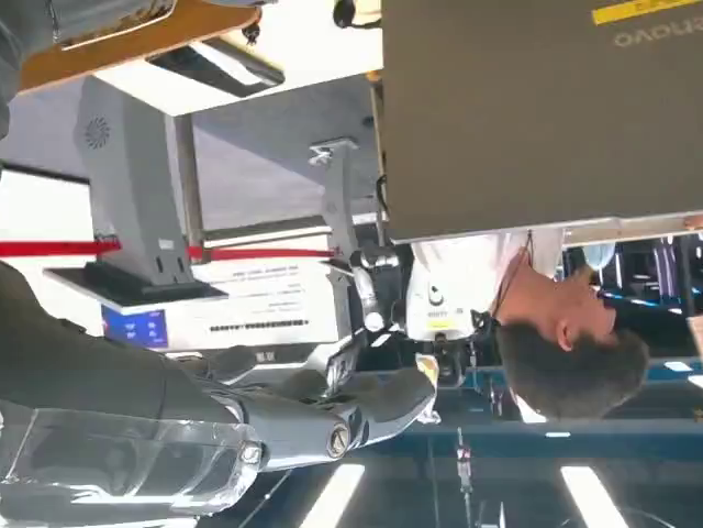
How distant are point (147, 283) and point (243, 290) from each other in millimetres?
5880

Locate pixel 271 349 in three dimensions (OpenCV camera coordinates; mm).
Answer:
(-1204, 1278, 7067)

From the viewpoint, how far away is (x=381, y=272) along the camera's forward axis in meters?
2.278

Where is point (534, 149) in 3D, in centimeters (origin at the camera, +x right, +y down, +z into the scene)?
(11.3, -7.1, 30.4)

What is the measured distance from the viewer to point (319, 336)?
7.002 m

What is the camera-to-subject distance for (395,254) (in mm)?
2326

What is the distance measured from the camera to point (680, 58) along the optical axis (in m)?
0.300

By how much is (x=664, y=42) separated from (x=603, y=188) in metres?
0.107

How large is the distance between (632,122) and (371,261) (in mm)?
1954

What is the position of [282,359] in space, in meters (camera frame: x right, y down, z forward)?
(-1.038, 1.424, 7.062)

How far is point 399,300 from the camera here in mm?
2234

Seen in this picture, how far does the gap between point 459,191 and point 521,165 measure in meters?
0.040

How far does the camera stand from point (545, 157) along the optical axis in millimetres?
300

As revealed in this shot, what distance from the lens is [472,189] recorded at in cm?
30.5

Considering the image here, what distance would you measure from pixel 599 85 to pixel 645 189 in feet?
0.253

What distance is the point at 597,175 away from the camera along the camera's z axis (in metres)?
0.288

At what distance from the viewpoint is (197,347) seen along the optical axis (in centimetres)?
702.4

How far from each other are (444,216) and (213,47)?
336 mm
